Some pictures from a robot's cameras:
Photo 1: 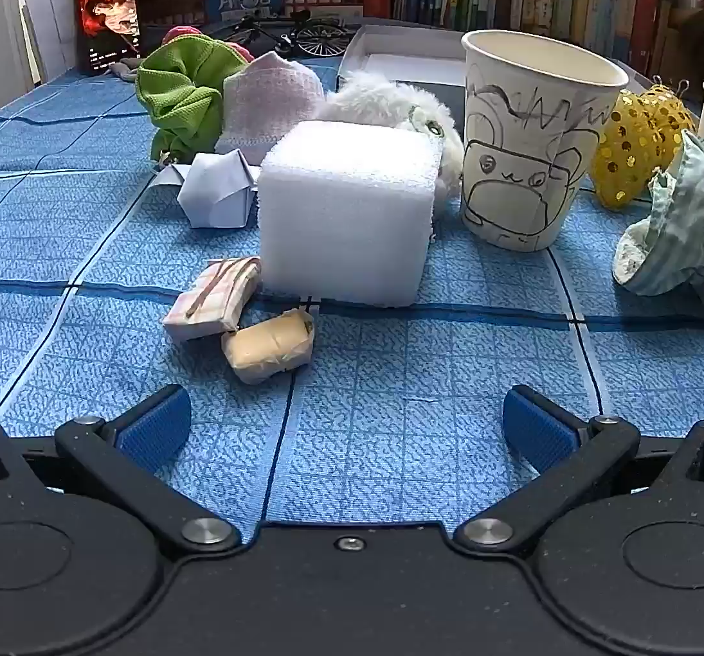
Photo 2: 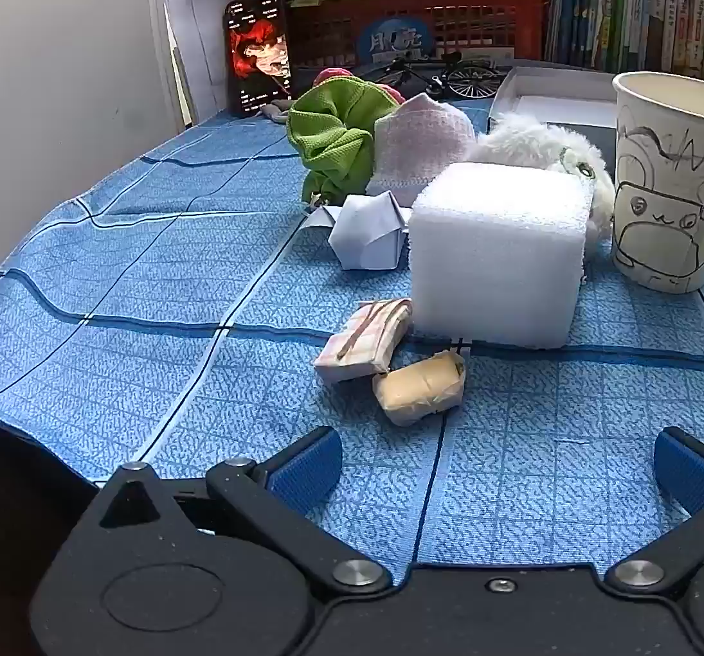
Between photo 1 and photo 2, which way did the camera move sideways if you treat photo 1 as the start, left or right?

left

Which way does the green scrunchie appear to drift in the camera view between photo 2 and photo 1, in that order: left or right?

left

